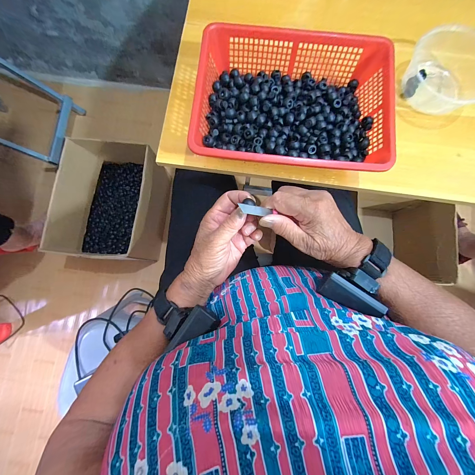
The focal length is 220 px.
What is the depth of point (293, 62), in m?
0.322
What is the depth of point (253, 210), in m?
0.258
